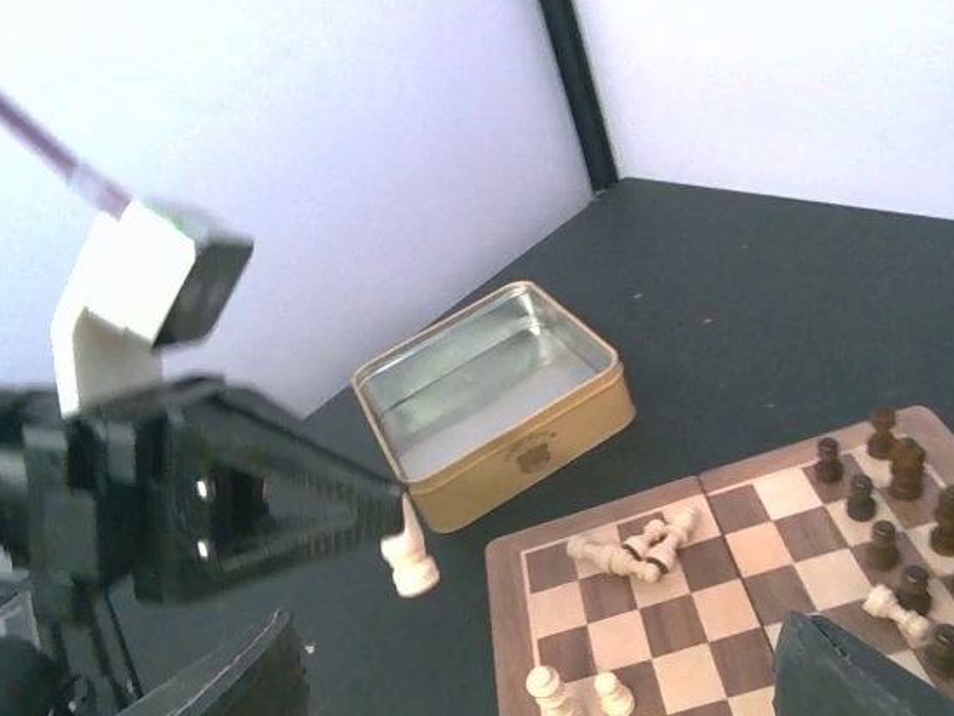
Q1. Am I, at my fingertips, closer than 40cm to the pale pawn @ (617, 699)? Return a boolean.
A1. True

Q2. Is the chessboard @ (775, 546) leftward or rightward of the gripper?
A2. Compared with the jaws, the chessboard is off to the right.

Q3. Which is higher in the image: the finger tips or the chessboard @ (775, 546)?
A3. The chessboard @ (775, 546) is higher in the image.

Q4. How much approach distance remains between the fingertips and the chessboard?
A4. Projected onto the approach axis, the distance from the fingertips to the chessboard comes to 23.6cm.

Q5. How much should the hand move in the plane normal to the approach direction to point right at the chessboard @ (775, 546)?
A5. The alignment correction needed for the chessboard @ (775, 546) in the tool frame is 13.4cm right and 15.4cm down.

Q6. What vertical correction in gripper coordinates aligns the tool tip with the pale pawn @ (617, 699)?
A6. The up/down offset of the pale pawn @ (617, 699) from the tool axis, in gripper coordinates, is 19.5cm down.

